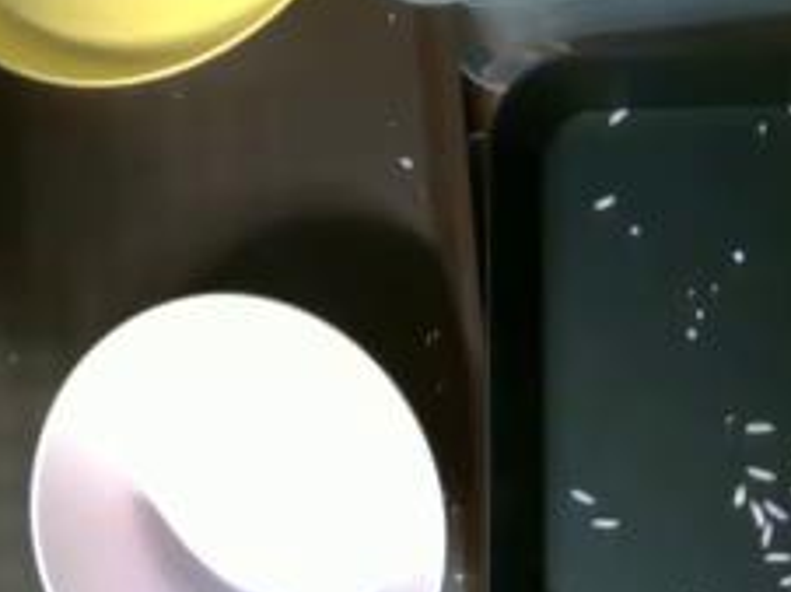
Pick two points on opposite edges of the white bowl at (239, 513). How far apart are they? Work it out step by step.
Actual size ≈ 12.0 cm
Opposite edges: (33, 521), (442, 521)
Apparent size = 442 − 33 = 409 px
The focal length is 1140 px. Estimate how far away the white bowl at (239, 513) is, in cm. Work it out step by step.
Depth = focal length × actual size ÷ apparent size = 1140 × 12.0 ÷ 409 = 33.4 cm
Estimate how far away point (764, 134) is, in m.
0.309
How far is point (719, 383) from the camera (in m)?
0.307
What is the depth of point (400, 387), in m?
0.338
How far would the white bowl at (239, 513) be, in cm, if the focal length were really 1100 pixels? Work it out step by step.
Depth = focal length × actual size ÷ apparent size = 1100 × 12.0 ÷ 409 = 32.3 cm
